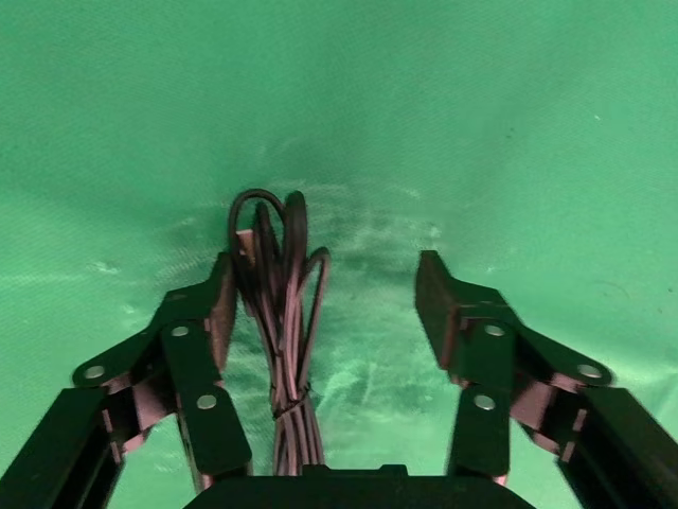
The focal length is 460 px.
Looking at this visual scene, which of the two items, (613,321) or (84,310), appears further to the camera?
(613,321)

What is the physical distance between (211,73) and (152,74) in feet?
0.059

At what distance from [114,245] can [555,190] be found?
0.164m

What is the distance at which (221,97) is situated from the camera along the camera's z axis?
0.146 meters

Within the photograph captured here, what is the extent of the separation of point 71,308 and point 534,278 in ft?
0.579

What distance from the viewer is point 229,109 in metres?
0.148

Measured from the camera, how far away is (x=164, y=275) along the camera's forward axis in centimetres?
15.9

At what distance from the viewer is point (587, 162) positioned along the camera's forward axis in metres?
0.184

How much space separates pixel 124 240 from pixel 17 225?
0.033 m

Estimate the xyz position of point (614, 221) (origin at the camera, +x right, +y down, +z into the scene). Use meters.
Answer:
(0.111, -0.013, 0.195)

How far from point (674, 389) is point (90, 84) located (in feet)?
0.924

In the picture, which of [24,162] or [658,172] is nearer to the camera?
[24,162]

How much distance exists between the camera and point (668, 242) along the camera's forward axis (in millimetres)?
206

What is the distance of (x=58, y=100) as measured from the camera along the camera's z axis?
0.436 feet

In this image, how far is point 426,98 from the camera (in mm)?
163

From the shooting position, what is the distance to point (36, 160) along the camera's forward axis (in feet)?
0.447

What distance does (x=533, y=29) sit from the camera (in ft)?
0.536

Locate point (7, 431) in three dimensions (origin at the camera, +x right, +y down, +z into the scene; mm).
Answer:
(-121, 65, 157)

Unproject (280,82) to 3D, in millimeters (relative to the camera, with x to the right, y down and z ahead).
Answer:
(-19, -56, 150)

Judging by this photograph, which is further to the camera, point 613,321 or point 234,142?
point 613,321

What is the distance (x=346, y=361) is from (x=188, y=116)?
106 millimetres
